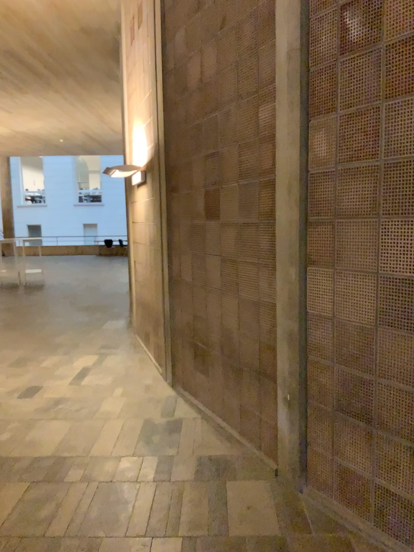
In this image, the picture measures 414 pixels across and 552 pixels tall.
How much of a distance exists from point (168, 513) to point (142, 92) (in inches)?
147

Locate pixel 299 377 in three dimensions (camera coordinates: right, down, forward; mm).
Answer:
(517, 580, 2602)

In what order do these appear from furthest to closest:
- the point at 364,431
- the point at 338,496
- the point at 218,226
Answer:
the point at 218,226 → the point at 338,496 → the point at 364,431

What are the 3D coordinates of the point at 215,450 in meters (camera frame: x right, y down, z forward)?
(0.05, 1.21, 3.16)

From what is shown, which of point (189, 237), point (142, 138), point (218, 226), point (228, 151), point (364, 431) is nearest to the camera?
point (364, 431)

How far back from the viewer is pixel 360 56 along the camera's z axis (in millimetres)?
2109

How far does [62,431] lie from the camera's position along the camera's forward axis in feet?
11.4

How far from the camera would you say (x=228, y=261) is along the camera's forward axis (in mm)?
3225

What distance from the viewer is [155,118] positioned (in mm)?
4332

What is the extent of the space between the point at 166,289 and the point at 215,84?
75.3 inches

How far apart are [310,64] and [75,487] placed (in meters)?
2.70

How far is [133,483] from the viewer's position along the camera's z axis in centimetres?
278

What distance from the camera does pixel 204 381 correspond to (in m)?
3.72

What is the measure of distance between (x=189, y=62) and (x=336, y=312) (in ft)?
7.65

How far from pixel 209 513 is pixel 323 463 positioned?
26.5 inches

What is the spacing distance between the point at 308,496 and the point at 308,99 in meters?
2.15

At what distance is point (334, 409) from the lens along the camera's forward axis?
7.93ft

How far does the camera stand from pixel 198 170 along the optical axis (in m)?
3.56

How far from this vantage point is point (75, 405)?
393 cm

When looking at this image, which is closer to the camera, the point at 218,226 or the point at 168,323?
the point at 218,226

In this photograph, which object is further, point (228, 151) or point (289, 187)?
point (228, 151)

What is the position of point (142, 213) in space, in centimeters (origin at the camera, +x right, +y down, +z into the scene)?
(-70, -65, 493)
